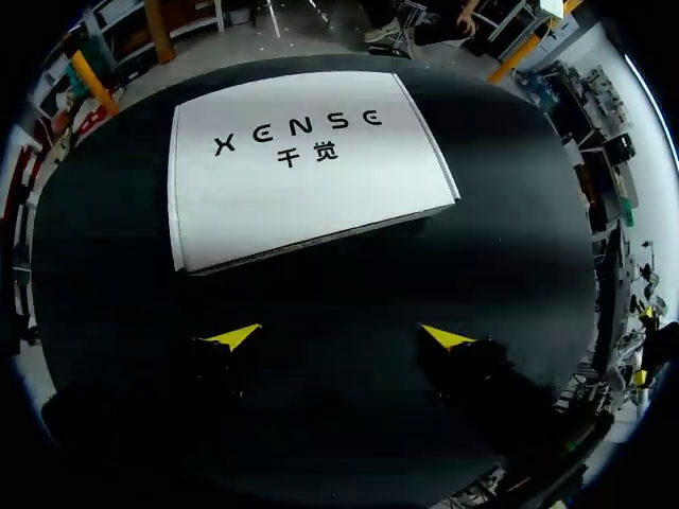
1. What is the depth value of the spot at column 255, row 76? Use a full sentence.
The camera is separated from the spot at column 255, row 76 by 18.0 centimetres.
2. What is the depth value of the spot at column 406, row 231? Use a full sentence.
The camera is separated from the spot at column 406, row 231 by 18.2 centimetres.
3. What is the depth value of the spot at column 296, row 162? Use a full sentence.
The camera is separated from the spot at column 296, row 162 by 13.0 centimetres.
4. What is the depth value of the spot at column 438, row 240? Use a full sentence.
The camera is separated from the spot at column 438, row 240 by 18.8 centimetres.
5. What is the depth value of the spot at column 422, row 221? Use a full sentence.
The camera is separated from the spot at column 422, row 221 by 18.7 centimetres.
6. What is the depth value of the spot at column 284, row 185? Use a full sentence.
The camera is separated from the spot at column 284, row 185 by 12.7 centimetres.
